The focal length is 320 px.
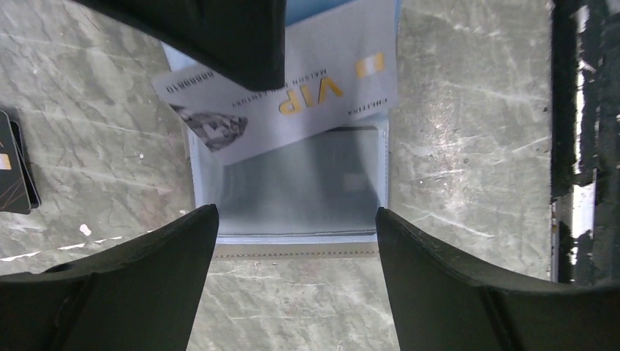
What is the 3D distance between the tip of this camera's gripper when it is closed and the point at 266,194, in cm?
1.8

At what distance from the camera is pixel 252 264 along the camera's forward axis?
183 millimetres

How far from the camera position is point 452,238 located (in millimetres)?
172

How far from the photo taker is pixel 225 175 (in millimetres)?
153

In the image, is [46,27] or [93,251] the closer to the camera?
[46,27]

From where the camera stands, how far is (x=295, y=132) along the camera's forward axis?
140mm

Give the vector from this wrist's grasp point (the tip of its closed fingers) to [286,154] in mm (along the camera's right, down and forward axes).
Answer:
(-5, -28, -1)

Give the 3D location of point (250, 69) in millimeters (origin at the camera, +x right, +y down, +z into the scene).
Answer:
(-19, -35, 101)

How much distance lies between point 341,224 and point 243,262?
6.5 centimetres

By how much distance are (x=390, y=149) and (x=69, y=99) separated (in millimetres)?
165

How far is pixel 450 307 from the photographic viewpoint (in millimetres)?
72

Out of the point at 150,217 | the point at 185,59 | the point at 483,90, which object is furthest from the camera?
the point at 150,217

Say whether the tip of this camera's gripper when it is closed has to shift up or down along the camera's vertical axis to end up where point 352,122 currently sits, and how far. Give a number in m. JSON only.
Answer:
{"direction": "up", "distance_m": 0.042}

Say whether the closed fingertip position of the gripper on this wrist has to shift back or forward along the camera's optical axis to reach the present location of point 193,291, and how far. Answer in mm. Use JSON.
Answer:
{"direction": "back", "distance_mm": 30}

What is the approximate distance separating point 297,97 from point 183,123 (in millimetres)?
67

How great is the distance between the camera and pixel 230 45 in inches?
3.65

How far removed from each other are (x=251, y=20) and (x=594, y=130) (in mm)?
166

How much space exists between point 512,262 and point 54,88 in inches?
10.22

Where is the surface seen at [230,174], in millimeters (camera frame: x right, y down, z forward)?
(-38, -1, 152)

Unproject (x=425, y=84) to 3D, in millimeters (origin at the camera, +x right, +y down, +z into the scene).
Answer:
(55, -44, 148)

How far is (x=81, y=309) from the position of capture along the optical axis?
0.06m

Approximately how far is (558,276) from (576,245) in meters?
0.02

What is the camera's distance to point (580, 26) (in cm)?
13.7

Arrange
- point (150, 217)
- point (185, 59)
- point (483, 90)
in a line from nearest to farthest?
1. point (185, 59)
2. point (483, 90)
3. point (150, 217)

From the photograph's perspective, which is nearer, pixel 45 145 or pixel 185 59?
pixel 185 59

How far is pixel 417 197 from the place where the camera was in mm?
166

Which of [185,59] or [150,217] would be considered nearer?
[185,59]
